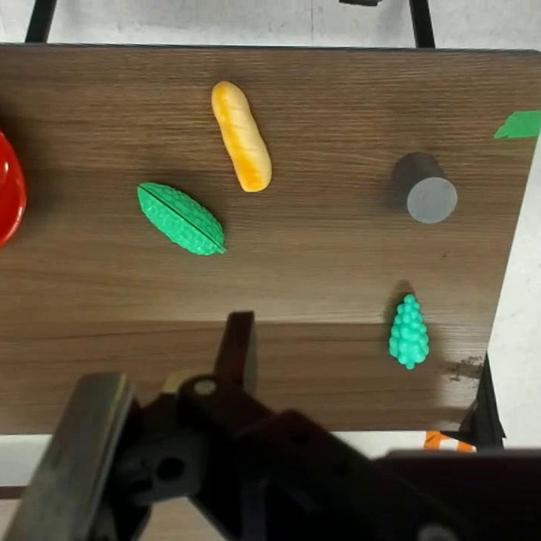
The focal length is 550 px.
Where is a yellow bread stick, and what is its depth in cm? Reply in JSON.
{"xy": [242, 137], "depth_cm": 47.9}
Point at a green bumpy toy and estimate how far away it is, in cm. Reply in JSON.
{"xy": [181, 217], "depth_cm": 49.3}
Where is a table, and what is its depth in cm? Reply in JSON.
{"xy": [315, 278], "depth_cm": 57.8}
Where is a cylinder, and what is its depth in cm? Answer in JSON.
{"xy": [431, 199], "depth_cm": 47.8}
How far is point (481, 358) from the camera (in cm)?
63.9
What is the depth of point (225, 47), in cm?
46.6
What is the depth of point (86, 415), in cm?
10.3
